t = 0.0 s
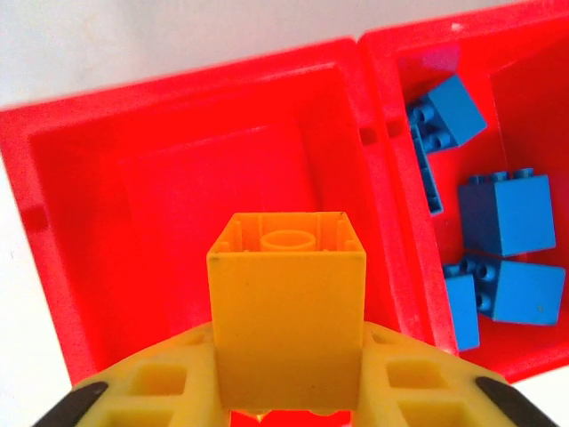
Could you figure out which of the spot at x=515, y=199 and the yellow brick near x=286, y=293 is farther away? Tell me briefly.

It's the spot at x=515, y=199.

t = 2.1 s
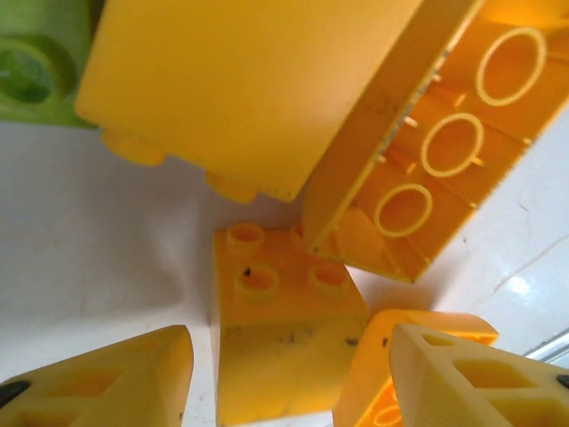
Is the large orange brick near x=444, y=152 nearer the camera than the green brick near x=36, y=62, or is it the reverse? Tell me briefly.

The closer one is the green brick.

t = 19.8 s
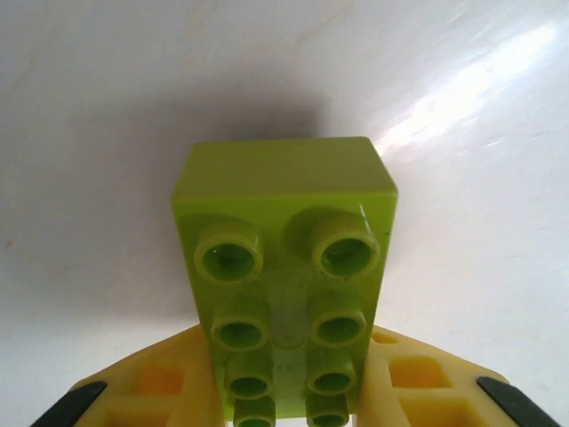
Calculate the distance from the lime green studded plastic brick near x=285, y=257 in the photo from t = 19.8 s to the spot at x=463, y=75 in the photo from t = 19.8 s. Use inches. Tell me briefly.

It comes to 2 inches.

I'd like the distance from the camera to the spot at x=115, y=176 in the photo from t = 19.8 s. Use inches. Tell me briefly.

Roughly 3 inches.

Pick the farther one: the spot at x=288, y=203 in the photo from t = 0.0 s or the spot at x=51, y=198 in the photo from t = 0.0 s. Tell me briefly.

Looks like the spot at x=288, y=203 in the photo from t = 0.0 s.

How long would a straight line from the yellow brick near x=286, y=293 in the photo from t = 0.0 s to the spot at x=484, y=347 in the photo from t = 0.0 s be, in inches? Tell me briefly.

Approximately 6 inches.

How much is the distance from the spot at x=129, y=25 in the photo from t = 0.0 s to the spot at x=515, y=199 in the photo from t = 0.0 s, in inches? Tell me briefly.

That's roughly 9 inches.

